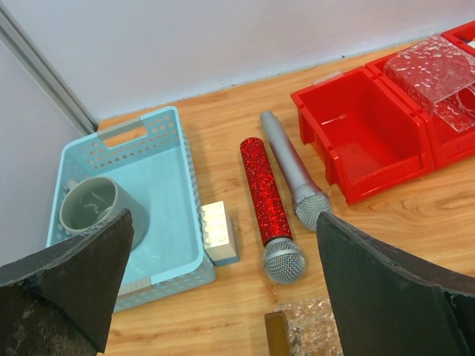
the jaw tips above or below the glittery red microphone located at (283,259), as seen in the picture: above
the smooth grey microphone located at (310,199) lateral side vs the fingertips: right
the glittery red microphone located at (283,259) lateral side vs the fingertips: right
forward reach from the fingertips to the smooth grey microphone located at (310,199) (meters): 0.157
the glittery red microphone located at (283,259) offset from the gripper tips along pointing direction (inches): 3.2
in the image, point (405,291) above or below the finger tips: below
